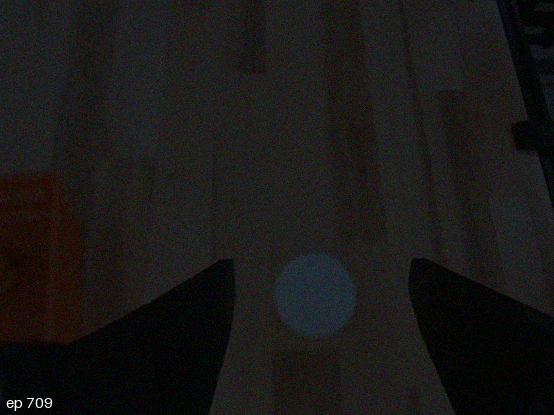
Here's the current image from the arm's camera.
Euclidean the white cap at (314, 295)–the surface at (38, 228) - 207mm
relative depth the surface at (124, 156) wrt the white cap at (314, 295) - 95mm
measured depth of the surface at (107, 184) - 288mm
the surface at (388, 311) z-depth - 264mm
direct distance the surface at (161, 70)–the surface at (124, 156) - 85mm
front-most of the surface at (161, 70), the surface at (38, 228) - the surface at (38, 228)
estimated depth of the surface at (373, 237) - 281mm
